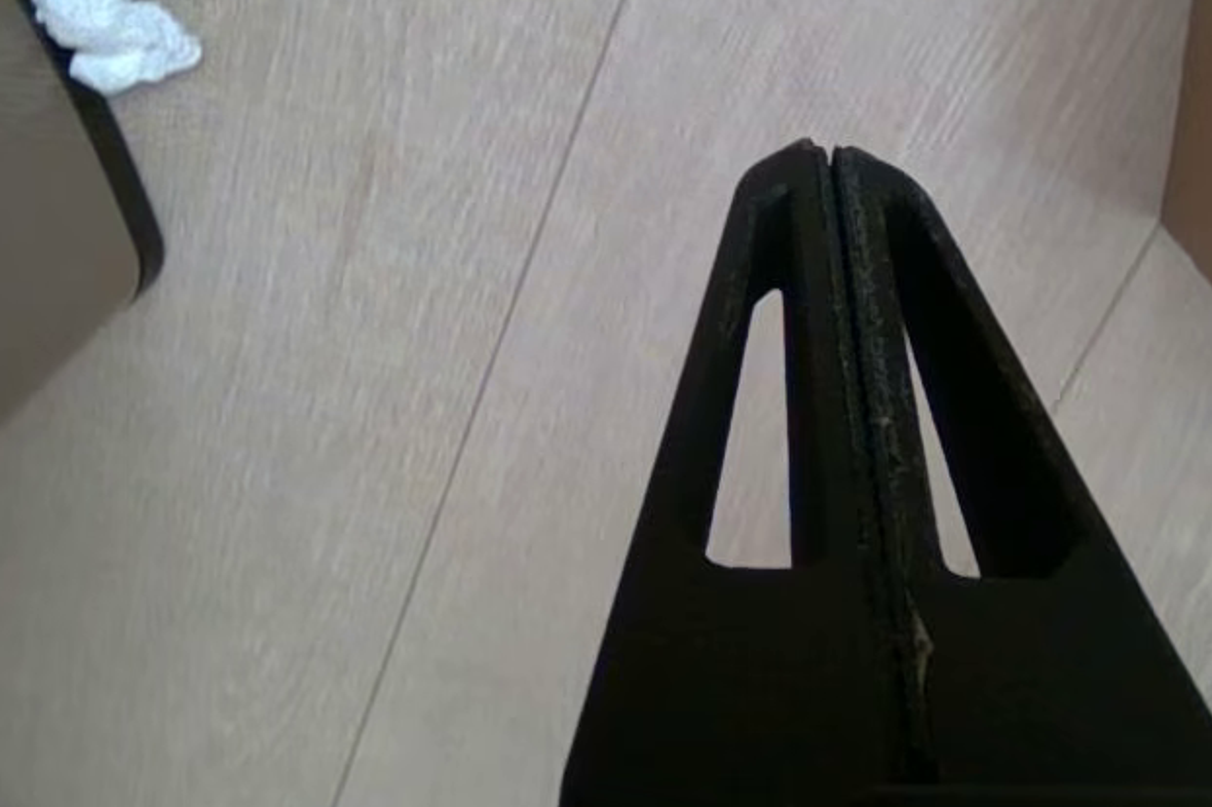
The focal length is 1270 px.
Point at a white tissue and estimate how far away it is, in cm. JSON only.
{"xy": [123, 36], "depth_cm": 40.6}
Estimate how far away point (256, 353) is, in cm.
46.8
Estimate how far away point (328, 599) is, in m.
0.511
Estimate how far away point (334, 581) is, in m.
0.508
